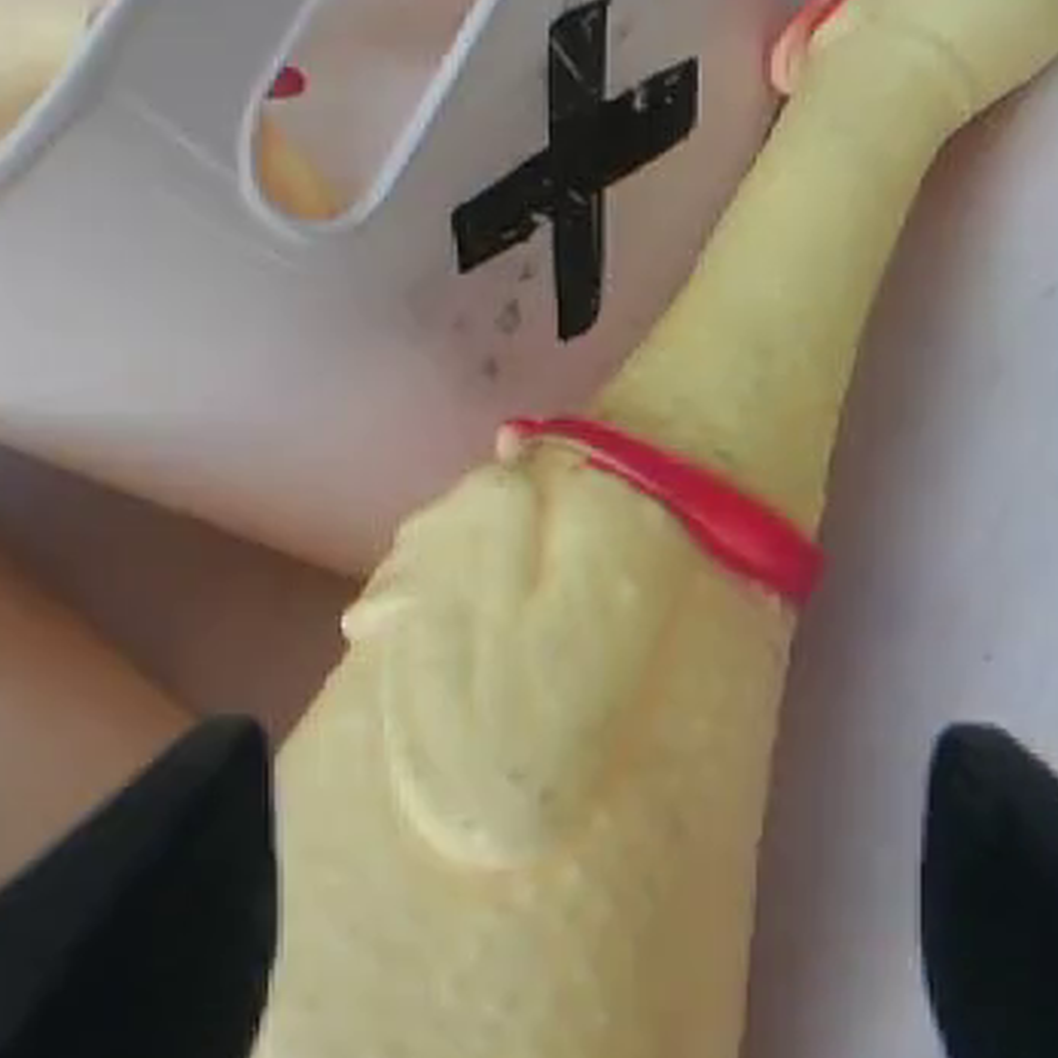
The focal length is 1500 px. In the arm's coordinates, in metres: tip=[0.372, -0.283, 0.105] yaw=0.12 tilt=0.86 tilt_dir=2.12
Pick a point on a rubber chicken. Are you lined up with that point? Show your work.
Rubber chicken: at (519, 785)
Going straight down, the gripper lands at: (968, 942)
Gap right in the picture ≈ -0.037 m
Gap up in the picture ≈ 0.014 m
Picture right, in the arm's axes = (cos(yaw), sin(yaw)) = (cos(0.12), sin(0.12)) = (0.993, 0.120)
Picture up, in the arm's axes = (-sin(yaw), cos(yaw)) = (-0.120, 0.993)
Move = gap right × picture right + gap up × picture up = -0.037 × (0.993, 0.120) + 0.014 × (-0.120, 0.993) = (-0.038, 0.009) m
Goal = tip + move = (0.372, -0.283) + (-0.038, 0.009) = (0.334, -0.274) m
Length of the move = √((-0.038)² + 0.009²) = 0.039 m
Lined up (within 0.02 m)? 0.039 ≥ 0.02, so no
